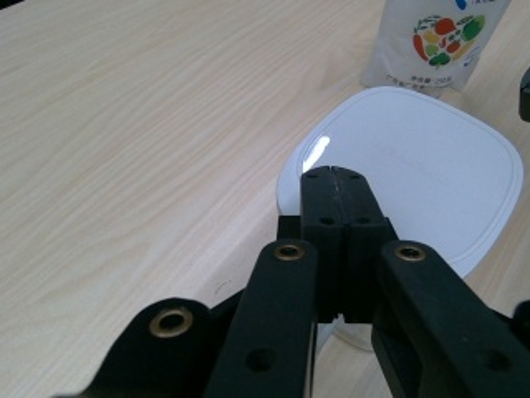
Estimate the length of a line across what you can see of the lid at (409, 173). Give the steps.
Actual size ≈ 6.8 cm
Edges: (306, 138), (511, 209)
Size in the image = √((511 − 306)² + (209 − 138)²) = 217 px
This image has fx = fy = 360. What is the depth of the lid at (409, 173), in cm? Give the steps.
Distance = focal length × actual size / size in the image = 360 × 6.8 / 217 = 11.3 cm
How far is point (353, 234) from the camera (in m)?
0.082
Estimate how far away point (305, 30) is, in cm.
38.6
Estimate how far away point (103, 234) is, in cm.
23.8
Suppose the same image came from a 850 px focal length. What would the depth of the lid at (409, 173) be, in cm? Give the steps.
Distance = focal length × actual size / size in the image = 850 × 6.8 / 217 = 26.6 cm
